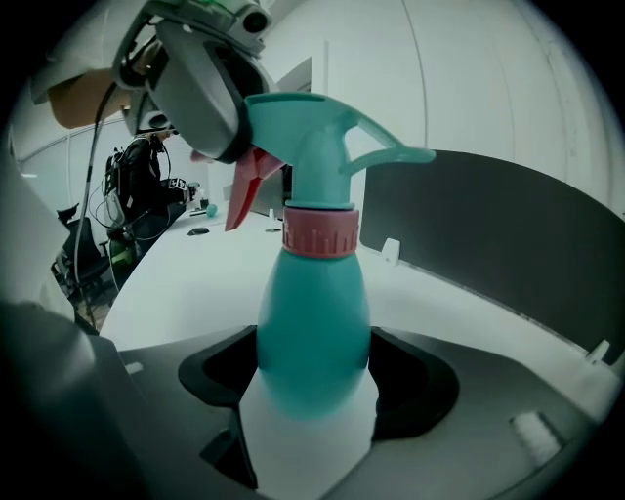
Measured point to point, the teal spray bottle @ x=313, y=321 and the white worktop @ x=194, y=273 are 32.8 cm apart.
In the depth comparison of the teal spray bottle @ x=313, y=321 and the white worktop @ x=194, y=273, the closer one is the teal spray bottle.
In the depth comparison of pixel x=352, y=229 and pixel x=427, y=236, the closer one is pixel x=352, y=229.
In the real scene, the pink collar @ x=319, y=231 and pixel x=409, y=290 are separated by 24.4 cm, point to point.
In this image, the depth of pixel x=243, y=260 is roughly 33.2 cm.
